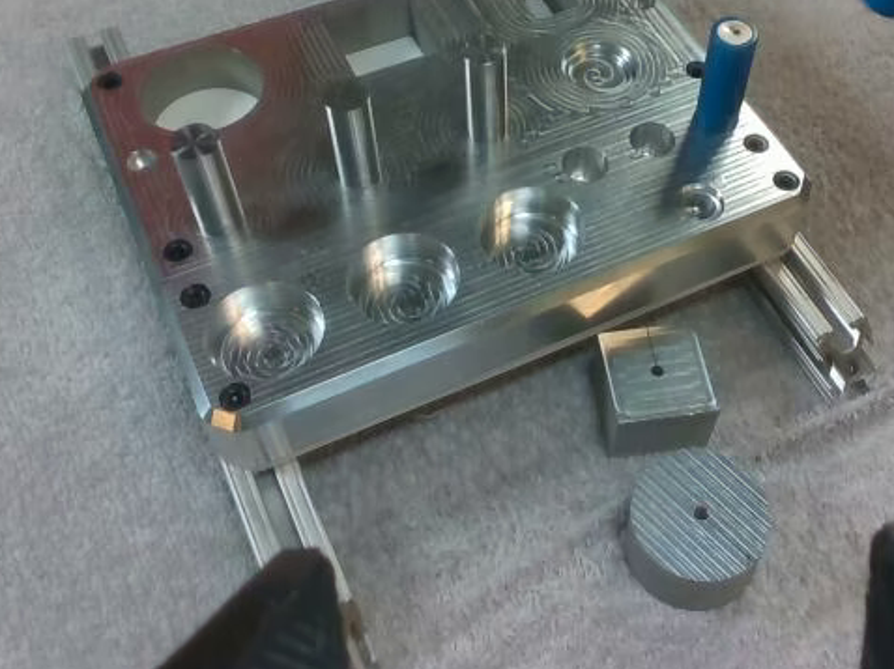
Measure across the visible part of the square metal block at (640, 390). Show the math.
Real size ≈ 4.2 cm
Edge pixels: (599, 396), (710, 381)
Size in pixels = √((710 - 599)² + (396 - 381)²) = 112 px
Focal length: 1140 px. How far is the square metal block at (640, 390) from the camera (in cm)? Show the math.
Distance = focal length · real size / size in pixels = 1140 · 4.2 / 112 = 42.8 cm
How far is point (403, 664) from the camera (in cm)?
39.1
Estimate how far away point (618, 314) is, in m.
0.445
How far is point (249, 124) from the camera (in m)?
0.457
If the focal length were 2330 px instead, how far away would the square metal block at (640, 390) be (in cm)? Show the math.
Distance = focal length · real size / size in pixels = 2330 · 4.2 / 112 = 87.4 cm
